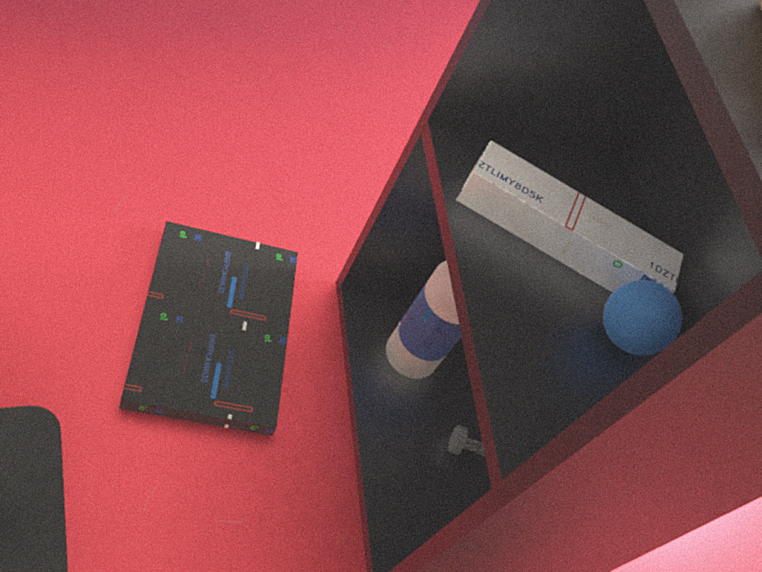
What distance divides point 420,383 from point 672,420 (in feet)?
1.489

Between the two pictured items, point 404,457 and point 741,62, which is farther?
point 404,457

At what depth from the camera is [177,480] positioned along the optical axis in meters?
0.736

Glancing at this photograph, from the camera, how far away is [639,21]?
24.88 inches

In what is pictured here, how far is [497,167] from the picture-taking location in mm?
638

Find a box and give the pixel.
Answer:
(213, 331)

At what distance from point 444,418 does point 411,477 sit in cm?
8.0

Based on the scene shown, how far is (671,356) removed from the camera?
0.381 metres

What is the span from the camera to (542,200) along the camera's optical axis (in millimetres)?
634

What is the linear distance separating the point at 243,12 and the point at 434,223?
0.505 meters

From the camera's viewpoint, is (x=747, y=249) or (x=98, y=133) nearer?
(x=747, y=249)

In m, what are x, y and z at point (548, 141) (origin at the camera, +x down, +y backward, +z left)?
(-0.132, -0.736, -0.153)

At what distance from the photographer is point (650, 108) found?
71.7cm

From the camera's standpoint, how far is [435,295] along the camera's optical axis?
2.503 feet

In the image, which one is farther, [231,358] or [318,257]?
[318,257]

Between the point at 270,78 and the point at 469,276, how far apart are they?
57.3cm

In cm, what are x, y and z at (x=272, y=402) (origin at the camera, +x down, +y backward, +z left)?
(11.4, -78.8, 10.6)

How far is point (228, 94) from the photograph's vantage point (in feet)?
3.374
